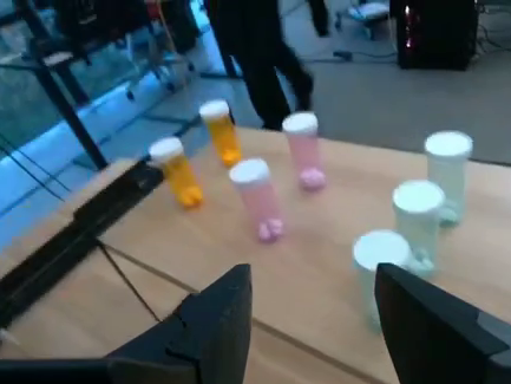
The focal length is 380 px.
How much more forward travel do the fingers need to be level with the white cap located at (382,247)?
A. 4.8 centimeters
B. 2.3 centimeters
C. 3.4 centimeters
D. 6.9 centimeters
D
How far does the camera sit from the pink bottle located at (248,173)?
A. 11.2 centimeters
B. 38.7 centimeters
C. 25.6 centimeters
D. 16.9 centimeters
C
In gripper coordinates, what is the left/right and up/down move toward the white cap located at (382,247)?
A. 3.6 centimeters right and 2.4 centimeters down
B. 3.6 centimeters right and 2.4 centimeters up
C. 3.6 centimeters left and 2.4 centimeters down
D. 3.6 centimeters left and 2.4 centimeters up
A
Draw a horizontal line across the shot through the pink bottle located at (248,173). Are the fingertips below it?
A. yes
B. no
A
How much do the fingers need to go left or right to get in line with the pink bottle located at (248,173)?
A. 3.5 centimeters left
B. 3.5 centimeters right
A
